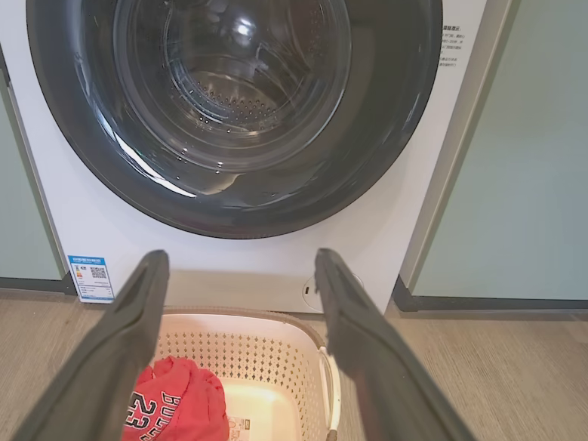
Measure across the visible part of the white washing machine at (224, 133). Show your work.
Real size: about 59.7 cm
Opposite edges: (24, 133), (444, 133)
Apparent size = 444 - 24 = 420 px
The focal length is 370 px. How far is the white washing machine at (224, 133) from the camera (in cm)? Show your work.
Depth = focal length * real size / apparent size = 370 * 59.7 / 420 = 52.6 cm
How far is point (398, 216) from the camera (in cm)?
58.8
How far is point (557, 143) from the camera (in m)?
0.52
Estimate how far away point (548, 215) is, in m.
0.59
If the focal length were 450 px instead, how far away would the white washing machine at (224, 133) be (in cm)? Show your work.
Depth = focal length * real size / apparent size = 450 * 59.7 / 420 = 64.0 cm
